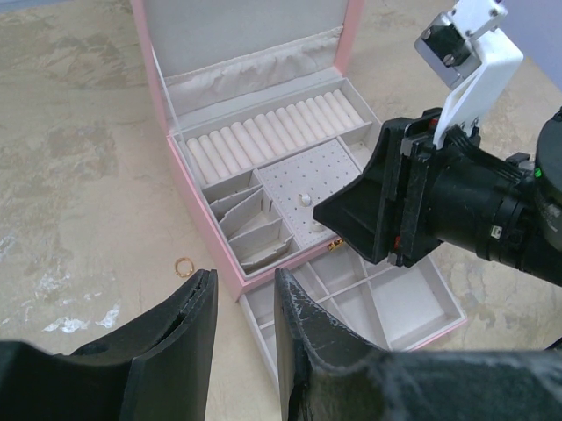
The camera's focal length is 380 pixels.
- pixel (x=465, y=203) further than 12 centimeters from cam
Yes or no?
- yes
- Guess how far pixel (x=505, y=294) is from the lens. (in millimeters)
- Maybe 474 millimeters.
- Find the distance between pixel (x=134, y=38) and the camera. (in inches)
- The camera is 20.6 inches from pixel (x=134, y=38).
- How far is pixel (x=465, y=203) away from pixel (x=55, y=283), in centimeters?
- About 37.5 centimeters apart.
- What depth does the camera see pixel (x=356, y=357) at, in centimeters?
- Depth: 6.6 centimeters.
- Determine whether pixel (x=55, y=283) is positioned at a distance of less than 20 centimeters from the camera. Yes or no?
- no
